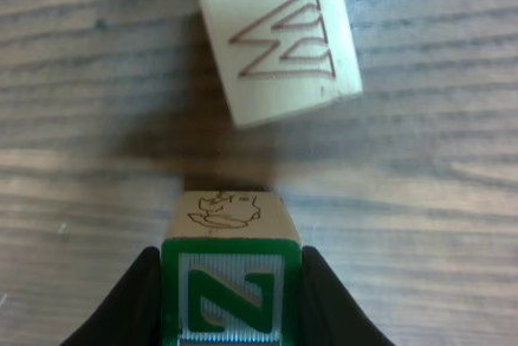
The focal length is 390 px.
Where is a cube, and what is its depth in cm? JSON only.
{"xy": [231, 247], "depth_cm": 8.3}
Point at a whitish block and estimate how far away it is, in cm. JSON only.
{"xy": [276, 18], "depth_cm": 8.1}
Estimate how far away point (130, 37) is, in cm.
11.2
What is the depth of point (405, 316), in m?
0.130
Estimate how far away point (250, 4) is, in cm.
8.0
